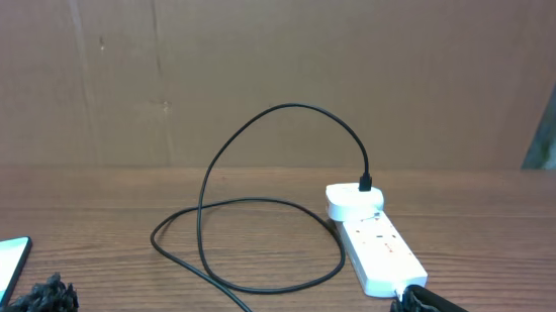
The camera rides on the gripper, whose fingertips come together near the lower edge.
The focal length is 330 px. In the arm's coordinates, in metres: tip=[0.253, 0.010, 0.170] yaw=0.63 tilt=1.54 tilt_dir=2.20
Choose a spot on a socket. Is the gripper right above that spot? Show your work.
Socket: pixel (381, 253)
Spot straight below the gripper: below the picture
Gap right in the picture ≈ 0.149 m
Gap up in the picture ≈ 0.216 m
Picture right, in the arm's axes = (cos(yaw), sin(yaw)) = (cos(0.63), sin(0.63)) = (0.808, 0.589)
Picture up, in the arm's axes = (-sin(yaw), cos(yaw)) = (-0.589, 0.808)
Move = gap right * picture right + gap up * picture up = 0.149 * (0.808, 0.589) + 0.216 * (-0.589, 0.808) = (-0.007, 0.262) m
Goal = tip + move = (0.253, 0.010) + (-0.007, 0.262) = (0.246, 0.272) m
Distance to move = sqrt((-0.007)^2 + 0.262^2) = 0.262 m
Lined up (within 0.02 m)? 0.262 >= 0.02, so no
